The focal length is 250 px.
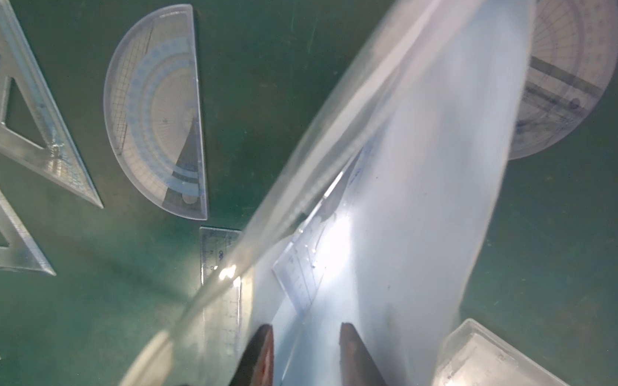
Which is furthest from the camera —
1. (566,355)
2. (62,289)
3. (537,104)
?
(62,289)

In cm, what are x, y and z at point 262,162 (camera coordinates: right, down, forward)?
(-2.6, -1.6, 13.8)

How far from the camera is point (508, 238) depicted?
0.13 m

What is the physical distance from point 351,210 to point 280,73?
3.04 inches

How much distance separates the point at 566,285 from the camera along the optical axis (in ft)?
0.44

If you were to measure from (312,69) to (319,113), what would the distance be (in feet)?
0.07

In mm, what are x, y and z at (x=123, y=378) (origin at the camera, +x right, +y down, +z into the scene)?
(-135, 126, 176)

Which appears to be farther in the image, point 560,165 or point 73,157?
point 73,157

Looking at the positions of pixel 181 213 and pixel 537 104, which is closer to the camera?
pixel 537 104

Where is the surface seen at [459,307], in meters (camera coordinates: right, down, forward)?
(0.086, 0.061, 0.143)

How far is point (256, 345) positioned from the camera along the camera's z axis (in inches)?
3.14

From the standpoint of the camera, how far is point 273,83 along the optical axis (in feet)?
0.43

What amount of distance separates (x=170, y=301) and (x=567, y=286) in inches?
9.11

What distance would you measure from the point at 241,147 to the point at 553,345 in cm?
20.3

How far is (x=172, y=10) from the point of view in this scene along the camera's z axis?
12.8 centimetres

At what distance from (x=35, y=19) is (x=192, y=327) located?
7.47 inches

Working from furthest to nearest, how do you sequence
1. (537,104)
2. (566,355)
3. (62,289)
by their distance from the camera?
(62,289) → (566,355) → (537,104)

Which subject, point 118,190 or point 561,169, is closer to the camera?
point 561,169

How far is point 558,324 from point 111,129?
0.27 metres

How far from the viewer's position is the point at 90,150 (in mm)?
147

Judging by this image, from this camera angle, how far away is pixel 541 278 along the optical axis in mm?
136

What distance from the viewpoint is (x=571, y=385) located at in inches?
5.71

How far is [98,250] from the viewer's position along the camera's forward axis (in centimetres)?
15.9
